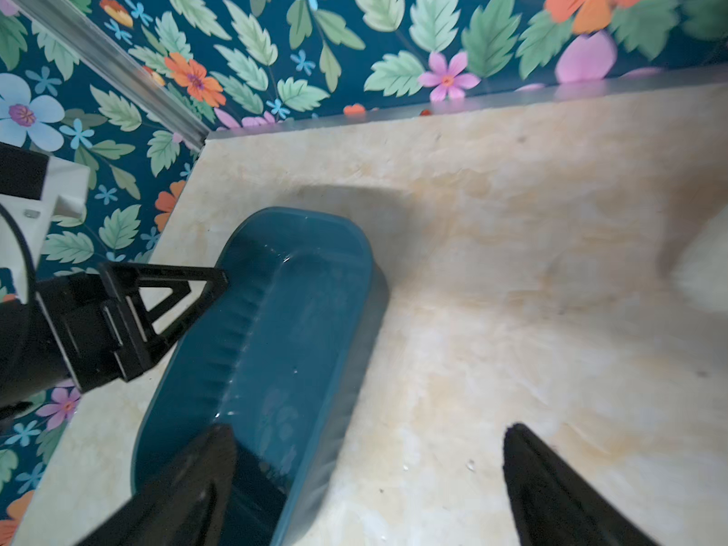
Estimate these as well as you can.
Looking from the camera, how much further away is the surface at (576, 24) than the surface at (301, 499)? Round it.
Approximately 5cm

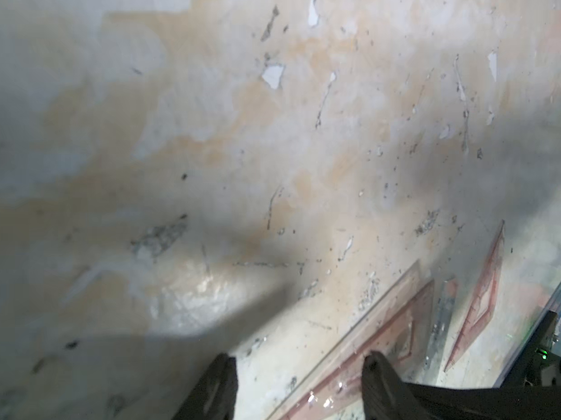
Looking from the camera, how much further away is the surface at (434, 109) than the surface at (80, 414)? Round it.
Approximately 6cm

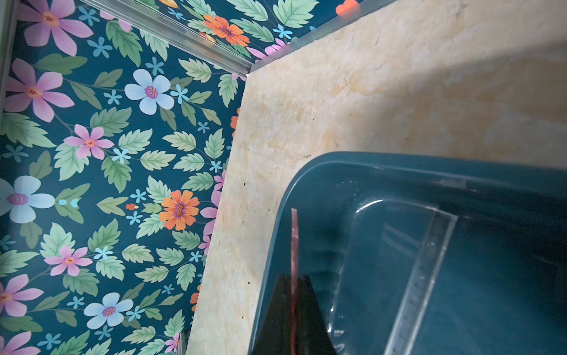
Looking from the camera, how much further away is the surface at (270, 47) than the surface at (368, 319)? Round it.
Approximately 24cm

